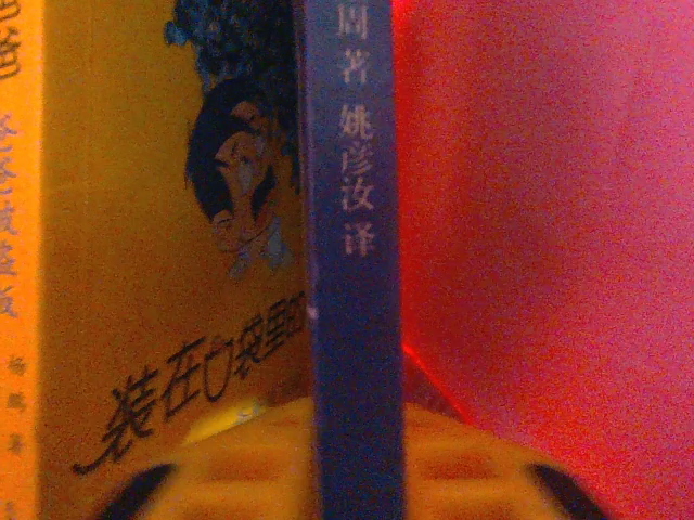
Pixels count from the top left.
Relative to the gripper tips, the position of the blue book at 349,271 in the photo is higher.
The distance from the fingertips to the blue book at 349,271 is 0.05 m.
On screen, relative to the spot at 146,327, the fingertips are lower.
